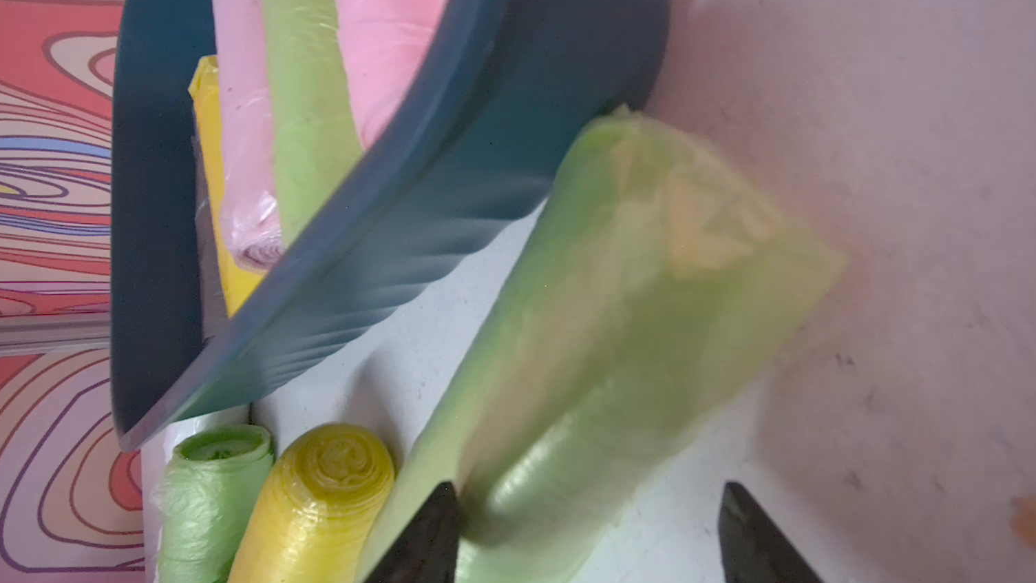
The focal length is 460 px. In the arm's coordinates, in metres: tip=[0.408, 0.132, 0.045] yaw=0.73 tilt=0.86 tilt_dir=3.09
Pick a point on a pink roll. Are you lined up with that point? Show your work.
Pink roll: at (249, 208)
Where the gripper would land if it went straight down: (672, 464)
Gap right in the picture ≈ -0.151 m
Gap up in the picture ≈ 0.071 m
Picture right, in the arm's axes = (cos(yaw), sin(yaw)) = (cos(0.73), sin(0.73)) = (0.745, 0.667)
Picture up, in the arm's axes = (-sin(yaw), cos(yaw)) = (-0.667, 0.745)
Move = gap right · picture right + gap up · picture up = -0.151 · (0.745, 0.667) + 0.071 · (-0.667, 0.745) = (-0.160, -0.048) m
New position = tip + move = (0.408, 0.132) + (-0.160, -0.048) = (0.248, 0.084) m
Length of the move = √((-0.160)² + (-0.048)²) = 0.167 m
Lined up (within 0.02 m)? 0.167 ≥ 0.02, so no
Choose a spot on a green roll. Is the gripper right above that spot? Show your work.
Green roll: at (318, 148)
Where the gripper would land if it went straight down: (672, 464)
Gap right in the picture ≈ -0.103 m
Gap up in the picture ≈ 0.086 m
Picture right, in the arm's axes = (cos(yaw), sin(yaw)) = (cos(0.73), sin(0.73)) = (0.745, 0.667)
Picture up, in the arm's axes = (-sin(yaw), cos(yaw)) = (-0.667, 0.745)
Move = gap right · picture right + gap up · picture up = -0.103 · (0.745, 0.667) + 0.086 · (-0.667, 0.745) = (-0.134, -0.005) m
New position = tip + move = (0.408, 0.132) + (-0.134, -0.005) = (0.274, 0.127) m
Length of the move = √((-0.134)² + (-0.005)²) = 0.134 m
Lined up (within 0.02 m)? 0.134 ≥ 0.02, so no
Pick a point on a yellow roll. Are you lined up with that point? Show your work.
Yellow roll: at (332, 478)
Where the gripper would land if it went straight down: (672, 464)
Gap right in the picture ≈ -0.130 m
Gap up in the picture ≈ -0.026 m
Picture right, in the arm's axes = (cos(yaw), sin(yaw)) = (cos(0.73), sin(0.73)) = (0.745, 0.667)
Picture up, in the arm's axes = (-sin(yaw), cos(yaw)) = (-0.667, 0.745)
Move = gap right · picture right + gap up · picture up = -0.130 · (0.745, 0.667) + (-0.026) · (-0.667, 0.745) = (-0.080, -0.106) m
New position = tip + move = (0.408, 0.132) + (-0.080, -0.106) = (0.328, 0.026) m
Length of the move = √((-0.080)² + (-0.106)²) = 0.133 m
Lined up (within 0.02 m)? 0.133 ≥ 0.02, so no
